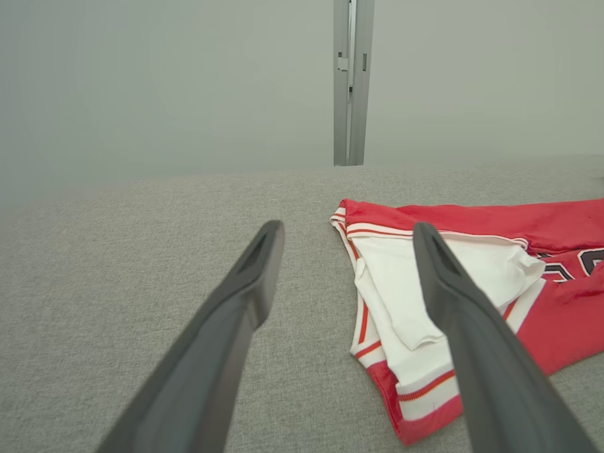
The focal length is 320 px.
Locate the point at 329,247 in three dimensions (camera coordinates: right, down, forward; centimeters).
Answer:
(2.7, 2.0, 31.1)

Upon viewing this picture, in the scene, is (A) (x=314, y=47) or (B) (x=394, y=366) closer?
(B) (x=394, y=366)

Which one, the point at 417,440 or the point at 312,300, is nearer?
the point at 417,440

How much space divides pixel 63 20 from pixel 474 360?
2.816 feet

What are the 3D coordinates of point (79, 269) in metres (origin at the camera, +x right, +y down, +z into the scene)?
(-0.203, 0.039, 0.313)

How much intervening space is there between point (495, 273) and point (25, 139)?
94.3 centimetres

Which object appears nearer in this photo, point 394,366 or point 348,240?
point 394,366

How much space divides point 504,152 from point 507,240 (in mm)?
715

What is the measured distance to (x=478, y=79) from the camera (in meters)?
0.718

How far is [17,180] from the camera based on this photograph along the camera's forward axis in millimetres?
792

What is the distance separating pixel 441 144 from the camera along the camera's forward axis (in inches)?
31.67

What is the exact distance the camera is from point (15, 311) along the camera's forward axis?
274 mm

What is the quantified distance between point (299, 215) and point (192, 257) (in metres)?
0.118

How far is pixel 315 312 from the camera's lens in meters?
0.251

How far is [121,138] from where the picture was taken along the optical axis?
75.6 centimetres

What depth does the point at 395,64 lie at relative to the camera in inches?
27.13

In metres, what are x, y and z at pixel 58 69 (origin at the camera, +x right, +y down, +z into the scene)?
(-0.494, -0.319, 0.672)

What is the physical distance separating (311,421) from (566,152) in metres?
1.061

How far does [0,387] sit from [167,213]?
209 mm

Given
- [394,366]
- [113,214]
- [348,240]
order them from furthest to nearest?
[113,214]
[348,240]
[394,366]

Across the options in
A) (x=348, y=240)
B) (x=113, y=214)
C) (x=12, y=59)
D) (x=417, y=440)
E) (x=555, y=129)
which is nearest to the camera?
(x=417, y=440)

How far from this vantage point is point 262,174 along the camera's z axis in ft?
1.574

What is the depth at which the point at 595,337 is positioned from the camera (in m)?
0.208
